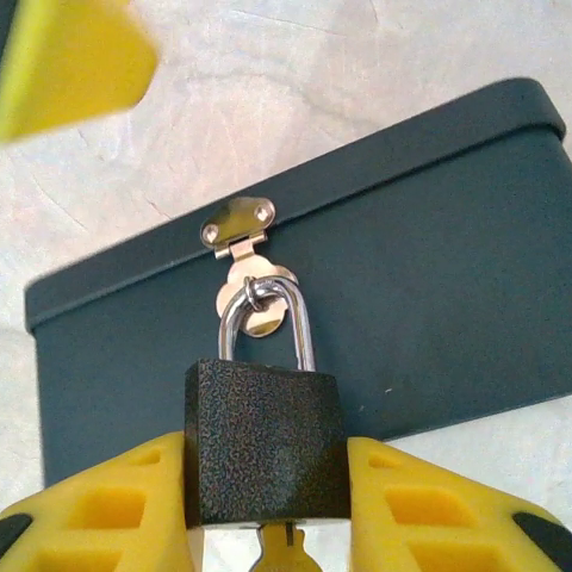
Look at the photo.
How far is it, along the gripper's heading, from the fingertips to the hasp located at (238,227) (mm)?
About 53 mm.

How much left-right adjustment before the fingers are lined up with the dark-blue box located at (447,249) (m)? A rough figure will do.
Right by 0.04 m.

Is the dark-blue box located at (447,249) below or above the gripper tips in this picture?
Above.

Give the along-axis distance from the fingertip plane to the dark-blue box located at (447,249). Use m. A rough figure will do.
About 0.03 m.

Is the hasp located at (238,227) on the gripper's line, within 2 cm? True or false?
False.

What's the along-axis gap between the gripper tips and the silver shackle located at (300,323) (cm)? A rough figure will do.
About 3 cm.

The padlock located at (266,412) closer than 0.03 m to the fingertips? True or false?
True.

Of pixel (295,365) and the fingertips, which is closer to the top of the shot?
Pixel (295,365).

